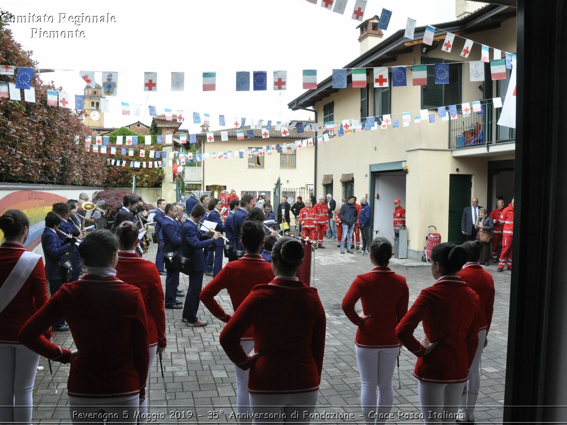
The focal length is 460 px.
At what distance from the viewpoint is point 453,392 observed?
3190mm

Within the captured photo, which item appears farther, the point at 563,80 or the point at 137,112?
the point at 137,112

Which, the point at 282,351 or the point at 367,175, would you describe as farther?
the point at 367,175

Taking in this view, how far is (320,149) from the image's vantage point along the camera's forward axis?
2317 centimetres

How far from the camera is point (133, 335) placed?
8.25ft

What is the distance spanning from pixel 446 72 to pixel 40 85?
8.88m

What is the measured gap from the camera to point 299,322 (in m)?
2.53

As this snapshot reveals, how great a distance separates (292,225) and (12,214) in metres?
21.5

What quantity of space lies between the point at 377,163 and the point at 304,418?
14.8 metres

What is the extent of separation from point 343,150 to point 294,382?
18092 mm

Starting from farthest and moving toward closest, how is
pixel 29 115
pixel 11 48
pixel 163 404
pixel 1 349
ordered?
pixel 29 115
pixel 11 48
pixel 163 404
pixel 1 349

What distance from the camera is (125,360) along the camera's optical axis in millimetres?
2510

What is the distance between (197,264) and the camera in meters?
6.93

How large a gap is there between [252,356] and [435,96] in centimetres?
1322

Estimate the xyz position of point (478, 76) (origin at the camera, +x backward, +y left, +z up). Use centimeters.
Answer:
(-882, -372, 259)

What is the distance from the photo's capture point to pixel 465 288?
3.19 meters

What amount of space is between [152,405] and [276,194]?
643 inches

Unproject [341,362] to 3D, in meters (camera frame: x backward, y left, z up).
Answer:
(-5.63, -0.72, -1.85)

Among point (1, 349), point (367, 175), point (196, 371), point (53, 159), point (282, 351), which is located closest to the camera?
point (282, 351)

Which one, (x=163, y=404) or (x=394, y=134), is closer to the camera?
(x=163, y=404)

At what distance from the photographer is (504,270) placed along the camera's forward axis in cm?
1258

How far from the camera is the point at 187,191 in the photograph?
1311 inches

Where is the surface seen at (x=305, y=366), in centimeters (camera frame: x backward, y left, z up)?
(-256, -12, -86)
